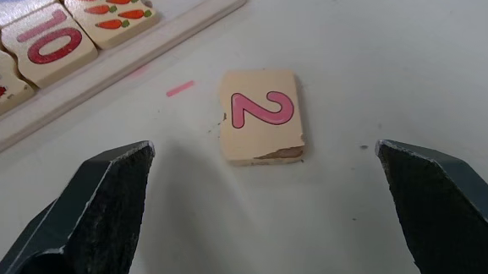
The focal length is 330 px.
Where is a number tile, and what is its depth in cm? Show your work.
Position in the image: (260, 128)
Edge pixels: (225, 118), (299, 115)
Span in the image = sqrt((299 - 225)^2 + (118 - 115)^2) = 74 px
Real span: about 2.5 cm
Depth = focal length * real span / span in the image = 330 * 2.5 / 74 = 11.1 cm
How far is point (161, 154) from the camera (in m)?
0.111
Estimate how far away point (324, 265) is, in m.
0.092
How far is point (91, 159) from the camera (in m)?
0.078
